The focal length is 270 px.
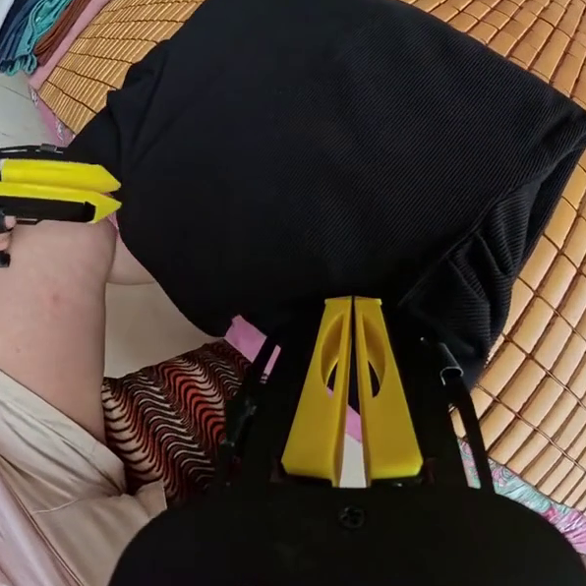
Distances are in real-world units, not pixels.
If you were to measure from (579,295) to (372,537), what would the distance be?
8.34 inches

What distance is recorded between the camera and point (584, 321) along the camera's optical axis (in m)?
0.122

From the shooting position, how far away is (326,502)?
1.76 inches

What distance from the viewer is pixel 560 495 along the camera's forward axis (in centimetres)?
11.9

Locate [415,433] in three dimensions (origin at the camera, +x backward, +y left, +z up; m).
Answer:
(-0.059, -0.029, -0.036)

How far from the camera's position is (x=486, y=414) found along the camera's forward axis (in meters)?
0.146

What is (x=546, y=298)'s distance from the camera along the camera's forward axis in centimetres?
13.3

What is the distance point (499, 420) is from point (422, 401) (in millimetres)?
143

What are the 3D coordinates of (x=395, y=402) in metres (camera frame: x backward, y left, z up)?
(-0.068, -0.027, -0.030)

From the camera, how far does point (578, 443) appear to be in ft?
0.387

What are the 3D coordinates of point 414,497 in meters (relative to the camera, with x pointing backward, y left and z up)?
(-0.042, -0.022, -0.041)

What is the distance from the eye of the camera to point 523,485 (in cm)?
13.6

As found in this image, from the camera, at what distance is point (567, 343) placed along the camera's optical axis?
0.127 metres

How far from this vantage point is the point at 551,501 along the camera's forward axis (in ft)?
0.404

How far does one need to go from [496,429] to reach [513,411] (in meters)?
0.018
